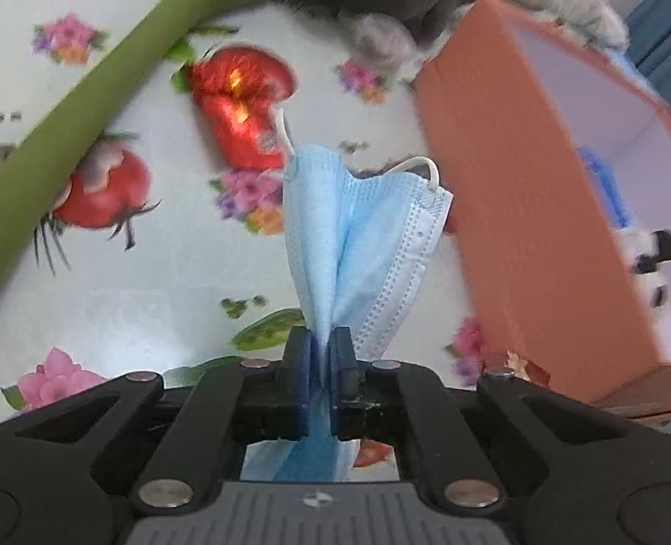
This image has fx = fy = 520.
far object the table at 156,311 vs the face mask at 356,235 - The table
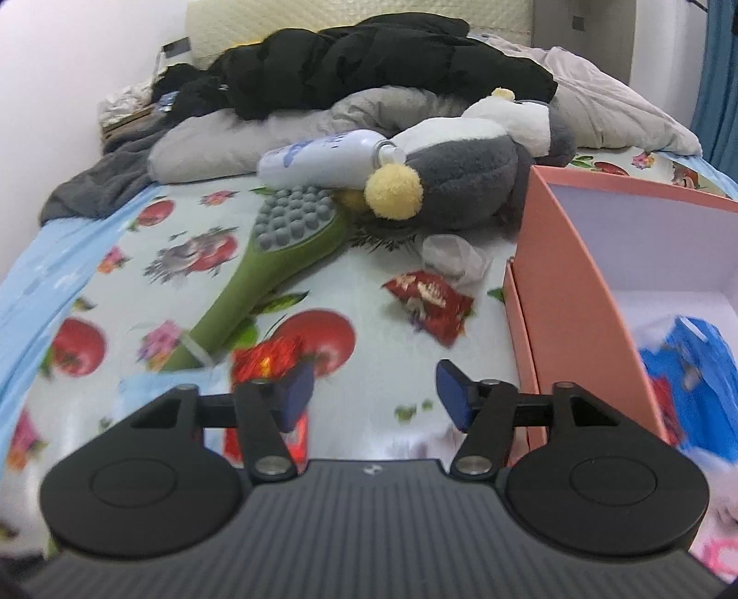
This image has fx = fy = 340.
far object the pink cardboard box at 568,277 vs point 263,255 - Point 263,255
